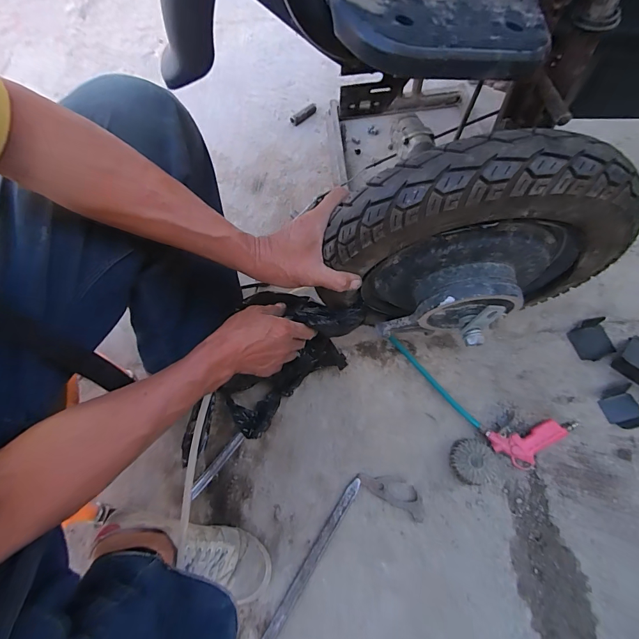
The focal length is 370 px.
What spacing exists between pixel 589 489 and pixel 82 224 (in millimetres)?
837

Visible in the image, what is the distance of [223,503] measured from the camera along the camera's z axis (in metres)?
0.657

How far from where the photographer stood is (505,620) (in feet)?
1.828

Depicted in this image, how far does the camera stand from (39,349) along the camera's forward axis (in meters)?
0.408

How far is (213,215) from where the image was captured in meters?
0.405

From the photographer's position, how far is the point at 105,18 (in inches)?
52.70

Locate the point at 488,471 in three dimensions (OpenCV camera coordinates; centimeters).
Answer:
(28.2, 25.5, 61.3)

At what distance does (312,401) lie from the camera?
0.705 meters

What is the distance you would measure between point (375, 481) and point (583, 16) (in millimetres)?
650

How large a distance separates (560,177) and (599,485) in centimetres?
56.3

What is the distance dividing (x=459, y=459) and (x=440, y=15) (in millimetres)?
594

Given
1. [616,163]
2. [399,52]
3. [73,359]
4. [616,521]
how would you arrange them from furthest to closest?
[616,521], [73,359], [616,163], [399,52]

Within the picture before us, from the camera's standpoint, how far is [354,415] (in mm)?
684

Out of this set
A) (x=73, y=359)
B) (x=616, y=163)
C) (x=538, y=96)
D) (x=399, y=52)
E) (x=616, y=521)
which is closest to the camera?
(x=399, y=52)

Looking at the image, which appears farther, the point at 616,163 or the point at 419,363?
the point at 419,363

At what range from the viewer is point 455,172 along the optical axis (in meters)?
0.323

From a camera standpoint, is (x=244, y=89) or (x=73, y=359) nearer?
(x=73, y=359)

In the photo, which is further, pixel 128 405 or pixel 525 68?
pixel 128 405

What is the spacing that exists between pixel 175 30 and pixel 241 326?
33.7 centimetres

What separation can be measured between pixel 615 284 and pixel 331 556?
0.762 meters

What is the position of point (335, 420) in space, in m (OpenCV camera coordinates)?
(0.029, 0.188, 0.684)

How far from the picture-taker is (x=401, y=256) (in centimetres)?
44.0

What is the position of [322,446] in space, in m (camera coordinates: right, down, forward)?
(0.005, 0.232, 0.672)
